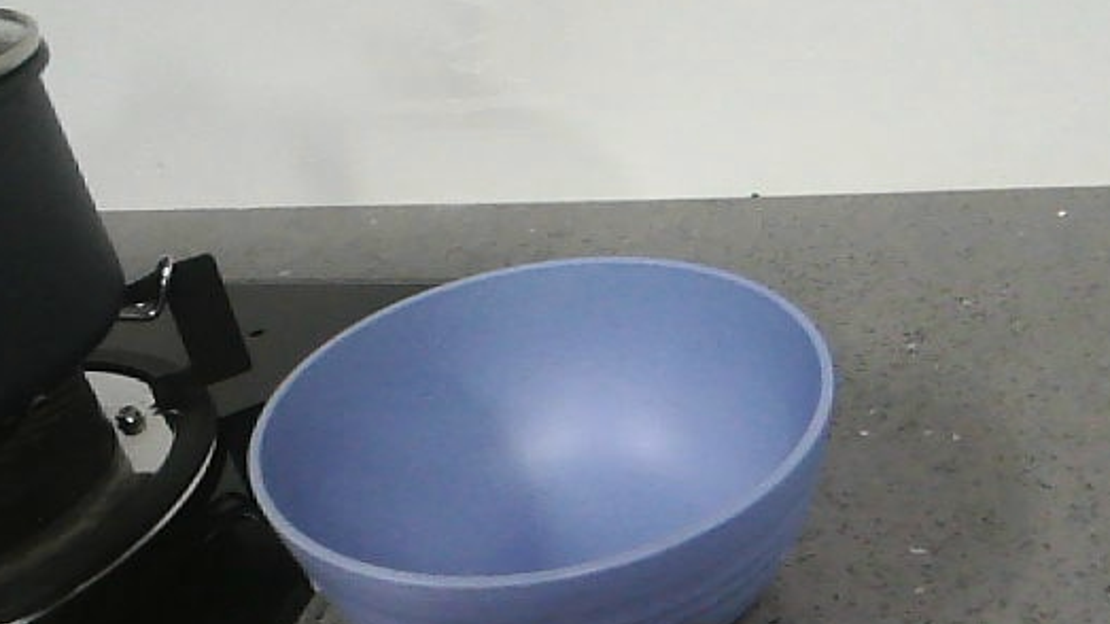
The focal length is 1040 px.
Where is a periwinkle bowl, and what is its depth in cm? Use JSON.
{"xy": [544, 461], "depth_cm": 32.8}
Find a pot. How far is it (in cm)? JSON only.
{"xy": [35, 219], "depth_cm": 29.7}
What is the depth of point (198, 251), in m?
0.55
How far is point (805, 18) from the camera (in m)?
0.50
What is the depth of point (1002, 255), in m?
0.46
